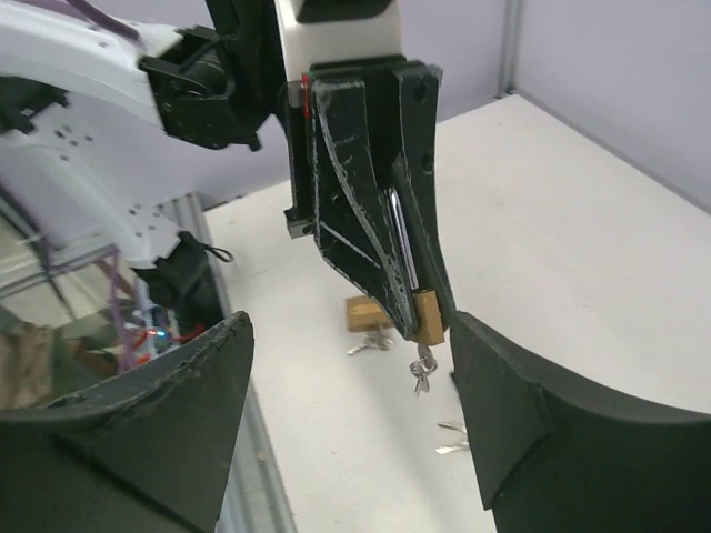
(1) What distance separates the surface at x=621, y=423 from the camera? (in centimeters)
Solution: 5.5
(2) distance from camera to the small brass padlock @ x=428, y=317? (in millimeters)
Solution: 200
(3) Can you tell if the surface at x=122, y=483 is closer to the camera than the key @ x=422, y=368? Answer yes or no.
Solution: yes
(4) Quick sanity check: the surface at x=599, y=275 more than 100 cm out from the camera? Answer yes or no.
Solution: no
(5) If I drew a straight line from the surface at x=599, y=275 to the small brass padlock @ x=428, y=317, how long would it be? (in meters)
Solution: 0.494
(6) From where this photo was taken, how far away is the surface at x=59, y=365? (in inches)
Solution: 35.1
